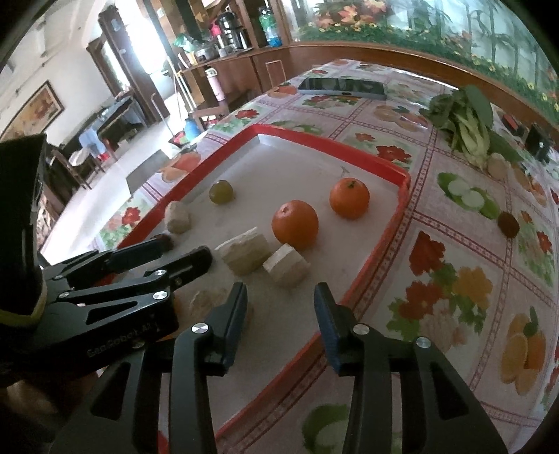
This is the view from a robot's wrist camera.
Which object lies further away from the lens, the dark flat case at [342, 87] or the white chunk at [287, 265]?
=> The farther one is the dark flat case.
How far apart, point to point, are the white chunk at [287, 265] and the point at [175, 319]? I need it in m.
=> My estimate is 0.079 meters.
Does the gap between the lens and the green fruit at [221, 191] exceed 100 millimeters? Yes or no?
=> Yes.
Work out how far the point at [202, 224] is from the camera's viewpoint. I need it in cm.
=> 21.0 centimeters.
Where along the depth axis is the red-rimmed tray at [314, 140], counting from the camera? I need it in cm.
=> I'd say 20.7 centimeters.
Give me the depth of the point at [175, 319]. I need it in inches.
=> 3.3 inches from the camera.
